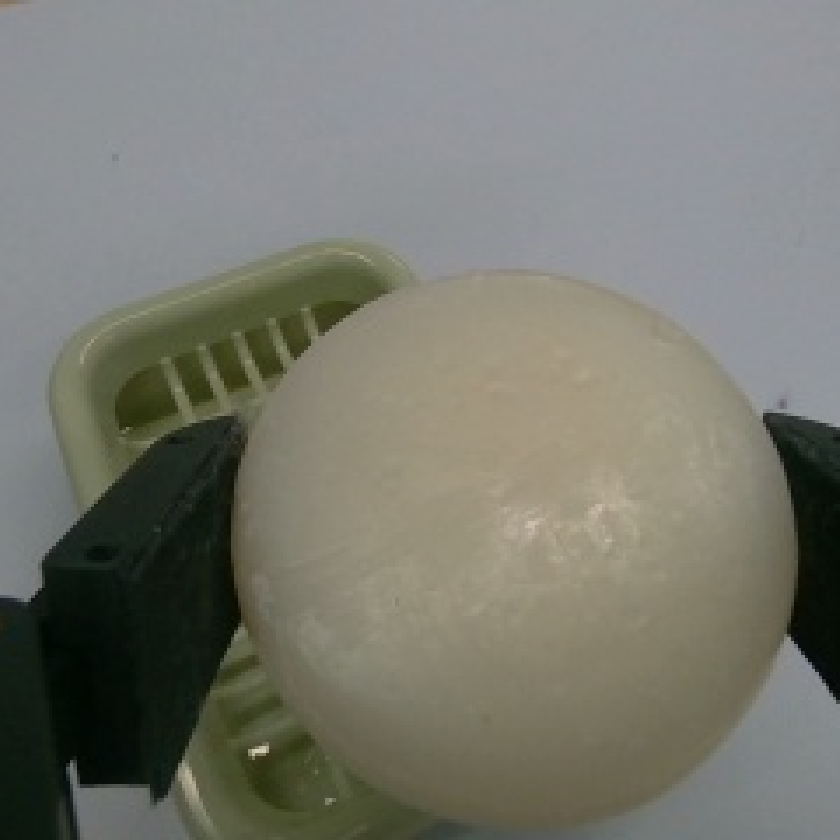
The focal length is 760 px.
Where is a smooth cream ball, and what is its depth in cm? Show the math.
Pixel: (512, 516)
Edge pixels: (236, 551), (792, 551)
Apparent span = 792 - 236 = 556 px
Real span ≈ 5.9 cm
Distance from the camera = focal length × real span / apparent span = 760 × 5.9 / 556 = 8.1 cm
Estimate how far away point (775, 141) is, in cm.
25.6
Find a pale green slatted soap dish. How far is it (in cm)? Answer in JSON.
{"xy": [183, 358], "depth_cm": 17.9}
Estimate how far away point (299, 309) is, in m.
0.186
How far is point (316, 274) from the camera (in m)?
0.182
